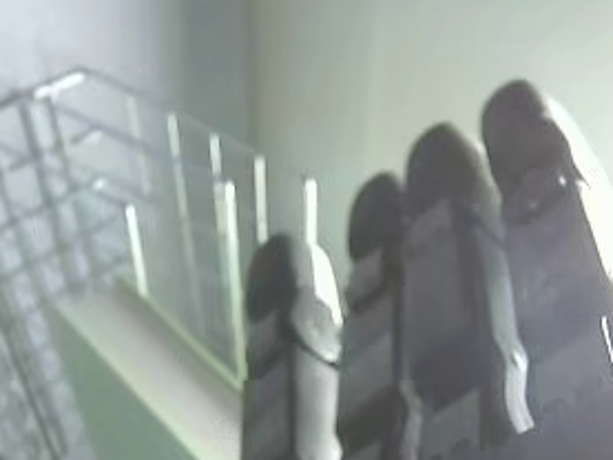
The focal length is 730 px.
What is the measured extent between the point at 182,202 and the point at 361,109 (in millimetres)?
141

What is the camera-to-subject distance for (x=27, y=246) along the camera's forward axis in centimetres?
45.8

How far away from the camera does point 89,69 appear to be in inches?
17.53

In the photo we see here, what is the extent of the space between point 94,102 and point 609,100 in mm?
297

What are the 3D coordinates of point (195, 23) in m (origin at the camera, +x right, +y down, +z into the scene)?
(-0.067, -0.124, 0.491)

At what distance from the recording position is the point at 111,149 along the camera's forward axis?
1.567 ft

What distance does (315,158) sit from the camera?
1.847 feet

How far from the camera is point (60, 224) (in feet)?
1.55

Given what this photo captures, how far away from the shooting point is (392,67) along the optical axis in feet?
1.62

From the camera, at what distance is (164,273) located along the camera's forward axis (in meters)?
0.56

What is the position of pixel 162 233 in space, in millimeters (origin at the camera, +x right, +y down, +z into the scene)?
(-103, 4, 542)

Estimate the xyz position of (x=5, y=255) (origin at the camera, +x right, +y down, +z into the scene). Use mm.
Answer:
(-176, 17, 448)

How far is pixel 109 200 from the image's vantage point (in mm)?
492

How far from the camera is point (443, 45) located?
1.539 ft
